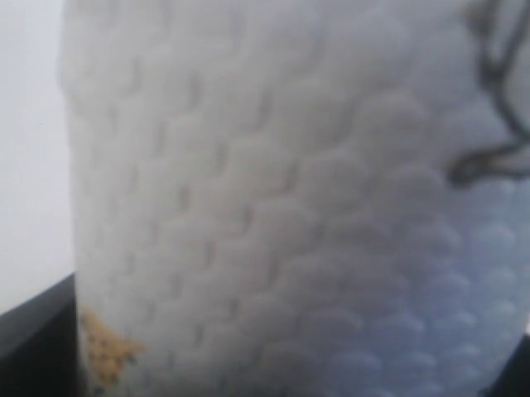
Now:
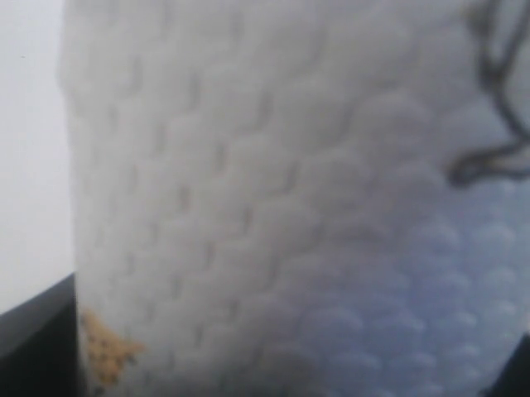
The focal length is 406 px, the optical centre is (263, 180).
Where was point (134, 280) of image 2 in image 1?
moved
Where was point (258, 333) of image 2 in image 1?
moved
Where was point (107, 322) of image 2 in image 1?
moved
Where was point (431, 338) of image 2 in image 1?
moved
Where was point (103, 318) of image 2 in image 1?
moved
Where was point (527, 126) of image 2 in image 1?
moved
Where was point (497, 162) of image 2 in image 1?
moved
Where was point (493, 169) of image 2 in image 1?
moved
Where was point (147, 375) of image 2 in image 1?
on the gripper
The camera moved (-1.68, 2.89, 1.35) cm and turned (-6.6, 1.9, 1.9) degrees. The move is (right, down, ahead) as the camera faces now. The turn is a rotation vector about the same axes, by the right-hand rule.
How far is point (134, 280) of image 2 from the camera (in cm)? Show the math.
Match in image 1: it moved, so can't triangulate
Estimated depth ≈ 6.2 cm
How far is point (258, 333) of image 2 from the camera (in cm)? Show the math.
Match in image 1: it moved, so can't triangulate
Estimated depth ≈ 6.0 cm
